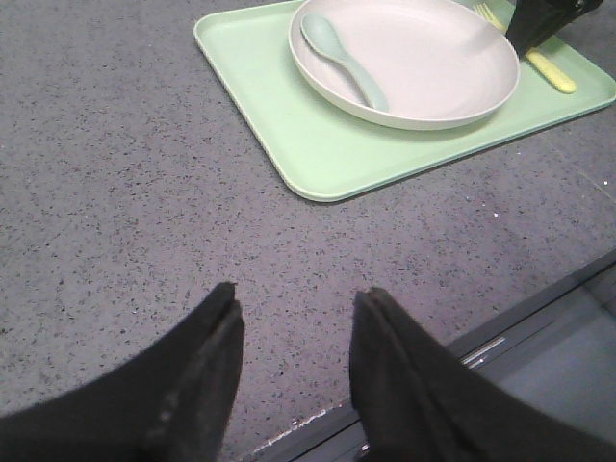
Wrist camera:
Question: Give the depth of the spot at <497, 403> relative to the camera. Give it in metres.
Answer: About 0.068 metres.

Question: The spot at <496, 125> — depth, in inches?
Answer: About 17.5 inches.

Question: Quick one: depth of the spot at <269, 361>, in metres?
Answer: About 0.286 metres.

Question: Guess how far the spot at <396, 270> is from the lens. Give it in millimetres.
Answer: About 336 millimetres.

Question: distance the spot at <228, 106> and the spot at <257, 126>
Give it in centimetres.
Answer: About 3.8 centimetres.

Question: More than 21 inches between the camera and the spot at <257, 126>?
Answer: Nope.

